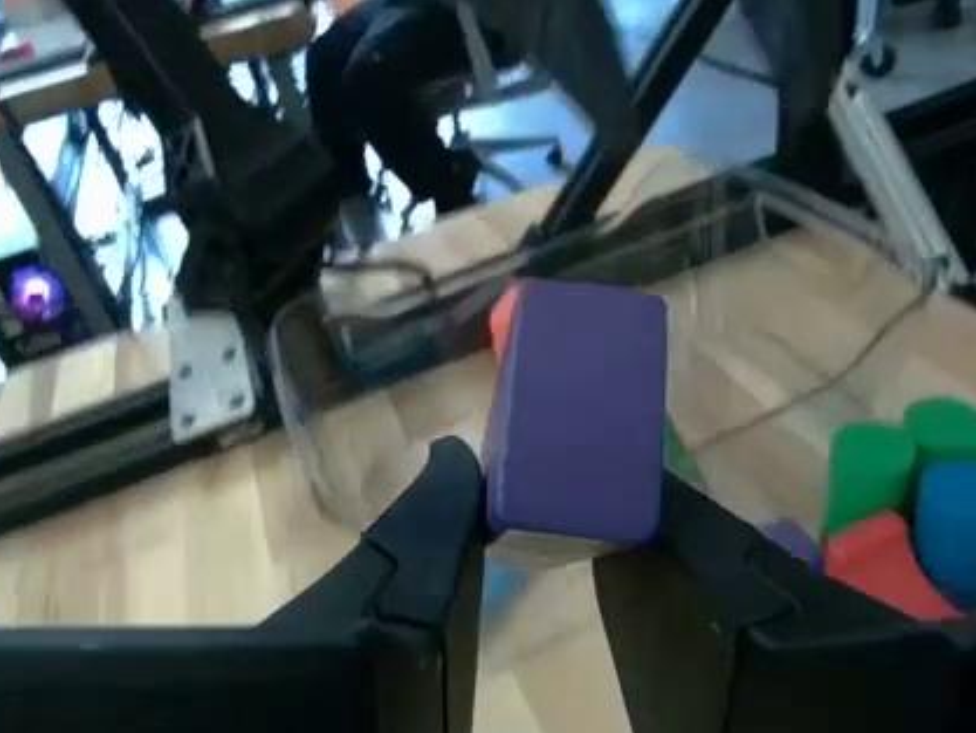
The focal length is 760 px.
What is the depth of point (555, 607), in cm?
32.8
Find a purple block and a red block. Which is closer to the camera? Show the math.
Purple block: pixel (581, 385), depth ≈ 7.2 cm
Red block: pixel (867, 553), depth ≈ 27.5 cm
Compare the depths: 7.2 < 27.5
Closer: purple block
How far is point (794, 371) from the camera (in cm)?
41.4
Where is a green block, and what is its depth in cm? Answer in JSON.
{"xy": [871, 450], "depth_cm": 28.5}
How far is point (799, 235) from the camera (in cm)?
51.9
